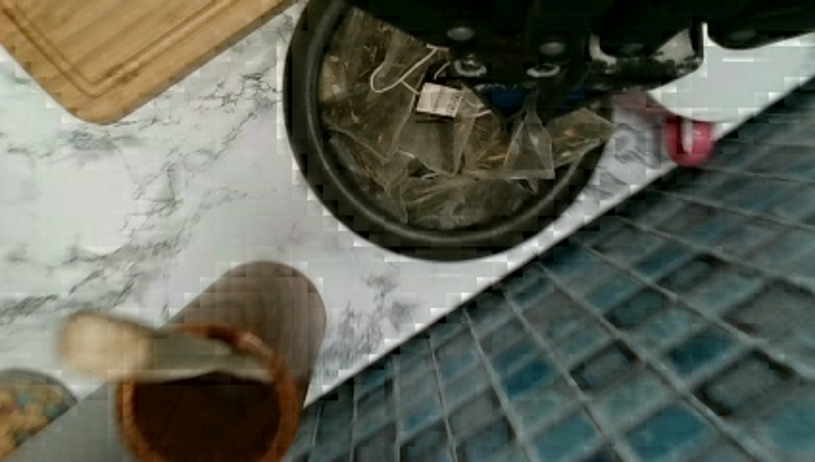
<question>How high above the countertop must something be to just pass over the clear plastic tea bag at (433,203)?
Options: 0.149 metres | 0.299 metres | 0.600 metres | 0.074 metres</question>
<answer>0.149 metres</answer>
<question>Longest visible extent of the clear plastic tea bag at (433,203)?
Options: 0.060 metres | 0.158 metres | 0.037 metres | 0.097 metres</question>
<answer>0.060 metres</answer>
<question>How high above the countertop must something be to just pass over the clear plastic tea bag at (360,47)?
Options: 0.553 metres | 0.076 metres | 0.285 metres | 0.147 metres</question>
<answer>0.147 metres</answer>
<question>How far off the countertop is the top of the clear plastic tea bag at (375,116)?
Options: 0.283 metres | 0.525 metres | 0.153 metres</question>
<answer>0.153 metres</answer>
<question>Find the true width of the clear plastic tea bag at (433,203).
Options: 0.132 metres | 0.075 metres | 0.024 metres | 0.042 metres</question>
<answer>0.024 metres</answer>
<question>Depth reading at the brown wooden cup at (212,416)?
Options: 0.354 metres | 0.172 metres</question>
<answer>0.354 metres</answer>
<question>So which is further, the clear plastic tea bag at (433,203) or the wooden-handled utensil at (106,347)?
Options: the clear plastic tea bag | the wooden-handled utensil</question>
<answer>the clear plastic tea bag</answer>
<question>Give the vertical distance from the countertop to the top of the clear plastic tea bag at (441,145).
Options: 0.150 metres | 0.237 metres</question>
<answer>0.150 metres</answer>
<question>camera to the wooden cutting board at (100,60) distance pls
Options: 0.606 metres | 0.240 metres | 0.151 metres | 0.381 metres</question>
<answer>0.381 metres</answer>
